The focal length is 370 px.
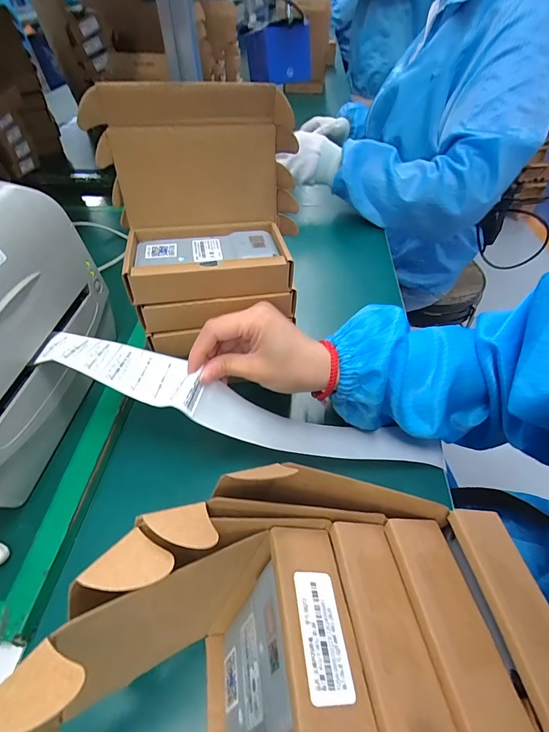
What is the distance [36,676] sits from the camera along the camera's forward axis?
0.10 m

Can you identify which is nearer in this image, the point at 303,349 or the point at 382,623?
the point at 382,623

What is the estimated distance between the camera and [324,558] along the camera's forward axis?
0.506 ft

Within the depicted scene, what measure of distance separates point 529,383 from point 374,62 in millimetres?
1470

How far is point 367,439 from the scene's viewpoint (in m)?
0.33

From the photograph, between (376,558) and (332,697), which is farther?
(376,558)

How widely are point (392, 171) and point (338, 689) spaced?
1.996ft

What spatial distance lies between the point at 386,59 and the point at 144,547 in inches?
64.09

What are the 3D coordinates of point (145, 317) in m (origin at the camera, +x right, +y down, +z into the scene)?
(-0.106, -0.040, 0.306)

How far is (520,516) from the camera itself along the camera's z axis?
382 mm

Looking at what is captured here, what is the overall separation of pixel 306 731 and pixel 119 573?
0.07 meters

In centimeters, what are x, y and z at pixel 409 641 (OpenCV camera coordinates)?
(4.9, 10.1, 13.6)

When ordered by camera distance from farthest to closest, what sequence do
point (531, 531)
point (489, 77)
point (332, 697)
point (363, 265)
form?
point (363, 265), point (489, 77), point (531, 531), point (332, 697)

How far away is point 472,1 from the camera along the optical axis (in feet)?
1.68

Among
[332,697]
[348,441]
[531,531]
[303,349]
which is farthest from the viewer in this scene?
[531,531]

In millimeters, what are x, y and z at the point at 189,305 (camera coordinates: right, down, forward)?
(-70, -50, 306)

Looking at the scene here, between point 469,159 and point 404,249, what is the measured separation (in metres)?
0.23

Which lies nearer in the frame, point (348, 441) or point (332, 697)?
point (332, 697)

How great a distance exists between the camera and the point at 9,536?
27.0 centimetres

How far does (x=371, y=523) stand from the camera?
0.556ft

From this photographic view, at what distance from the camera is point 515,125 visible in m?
0.49

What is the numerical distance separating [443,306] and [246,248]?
68.5 centimetres

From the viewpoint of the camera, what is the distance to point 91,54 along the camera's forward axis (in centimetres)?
69.4
